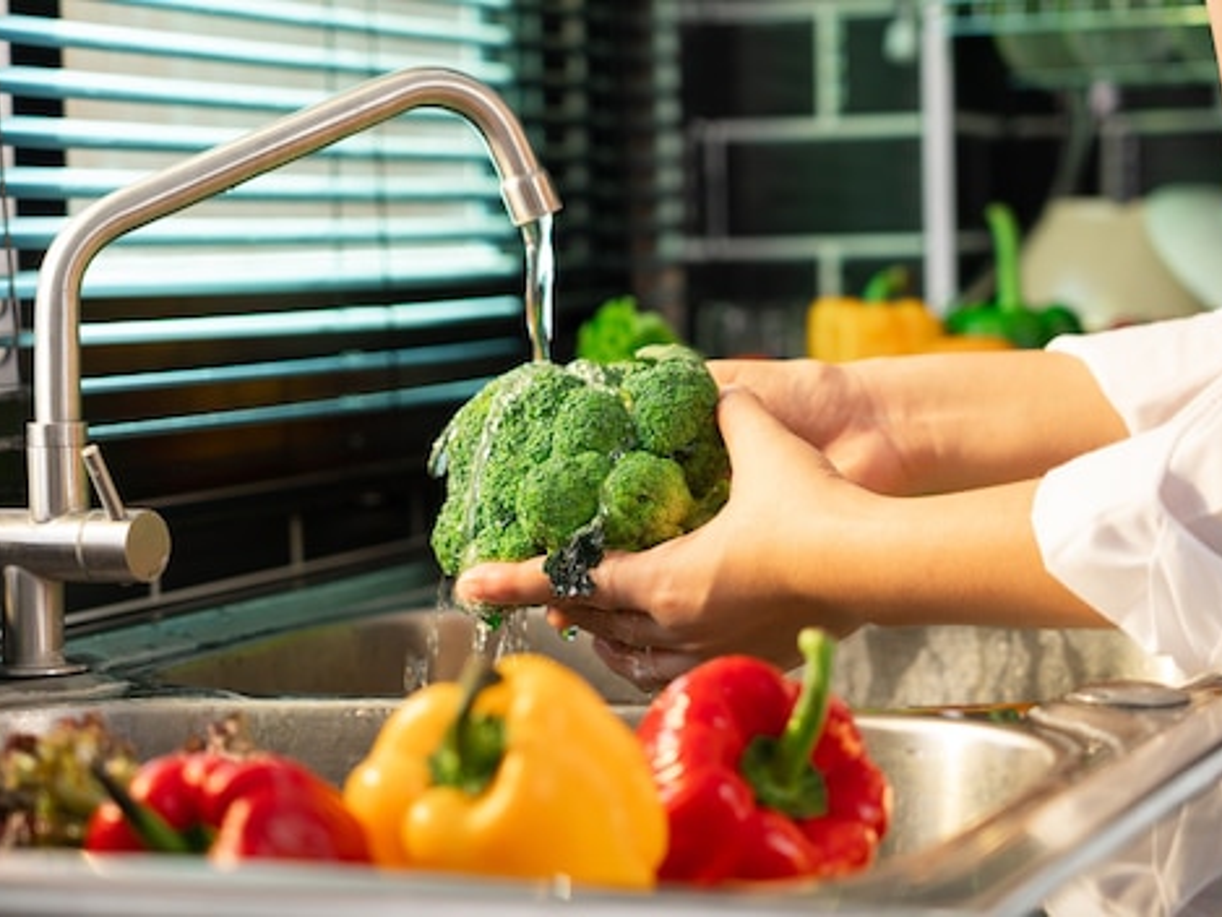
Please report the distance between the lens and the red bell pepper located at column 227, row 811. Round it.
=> 4 feet
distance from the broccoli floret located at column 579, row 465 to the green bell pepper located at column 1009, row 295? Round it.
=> 3 feet
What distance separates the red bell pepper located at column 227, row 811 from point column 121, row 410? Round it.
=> 2 feet
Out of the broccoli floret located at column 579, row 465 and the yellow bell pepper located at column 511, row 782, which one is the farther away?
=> The broccoli floret
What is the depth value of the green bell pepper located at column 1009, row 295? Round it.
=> 9 feet
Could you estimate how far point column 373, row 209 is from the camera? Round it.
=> 7 feet
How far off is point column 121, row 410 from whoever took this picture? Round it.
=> 6 feet
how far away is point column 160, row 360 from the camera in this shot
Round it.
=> 6 feet
